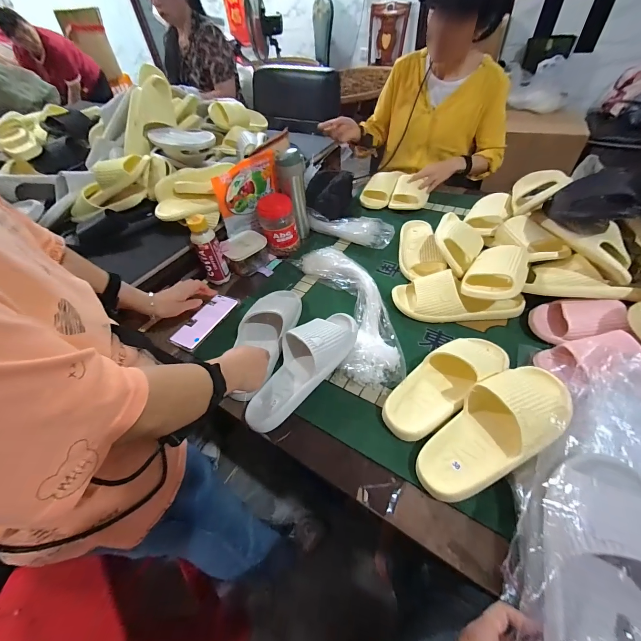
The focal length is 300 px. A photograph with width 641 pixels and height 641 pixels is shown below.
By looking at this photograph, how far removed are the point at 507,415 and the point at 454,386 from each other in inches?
4.17

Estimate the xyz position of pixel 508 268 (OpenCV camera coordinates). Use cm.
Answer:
(34.8, -9.7, 55.5)

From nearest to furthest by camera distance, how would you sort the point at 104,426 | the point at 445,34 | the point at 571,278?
1. the point at 104,426
2. the point at 571,278
3. the point at 445,34

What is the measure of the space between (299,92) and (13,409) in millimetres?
1566

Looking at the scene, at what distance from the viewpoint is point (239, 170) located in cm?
68.9

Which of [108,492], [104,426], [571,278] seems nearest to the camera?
[104,426]

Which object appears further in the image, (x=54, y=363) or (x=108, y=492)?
(x=108, y=492)

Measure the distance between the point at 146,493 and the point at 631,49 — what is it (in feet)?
8.24

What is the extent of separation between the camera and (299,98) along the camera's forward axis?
1.34 m

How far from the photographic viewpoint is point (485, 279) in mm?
567

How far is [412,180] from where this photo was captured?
0.89m

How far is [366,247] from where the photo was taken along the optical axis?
2.582 feet

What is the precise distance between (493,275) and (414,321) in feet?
0.55

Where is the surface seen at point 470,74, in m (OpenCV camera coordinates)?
(0.434, -0.712, 0.865)

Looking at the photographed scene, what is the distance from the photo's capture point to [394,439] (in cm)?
46.9

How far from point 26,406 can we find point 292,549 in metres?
0.89

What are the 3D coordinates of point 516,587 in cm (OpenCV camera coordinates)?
(21.1, 28.7, 32.2)

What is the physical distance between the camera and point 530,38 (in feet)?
4.98

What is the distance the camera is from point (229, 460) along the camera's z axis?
3.498 ft

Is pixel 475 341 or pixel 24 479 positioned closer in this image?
pixel 24 479

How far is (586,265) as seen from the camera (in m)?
0.53

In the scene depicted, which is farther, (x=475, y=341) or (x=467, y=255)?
(x=467, y=255)

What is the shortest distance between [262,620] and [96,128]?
149.3 centimetres
